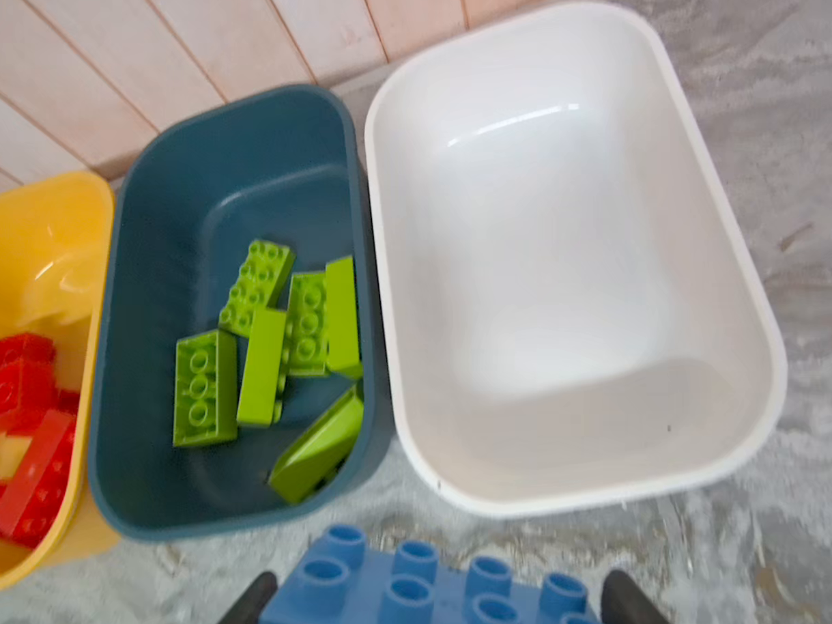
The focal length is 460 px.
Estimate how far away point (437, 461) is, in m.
0.213
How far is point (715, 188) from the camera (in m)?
0.210
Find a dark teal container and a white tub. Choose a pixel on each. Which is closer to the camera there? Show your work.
Dark teal container: at (250, 171), depth ≈ 34.4 cm
White tub: at (583, 338), depth ≈ 27.0 cm
Comparison: 27.0 < 34.4
Closer: white tub
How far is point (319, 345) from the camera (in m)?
0.294
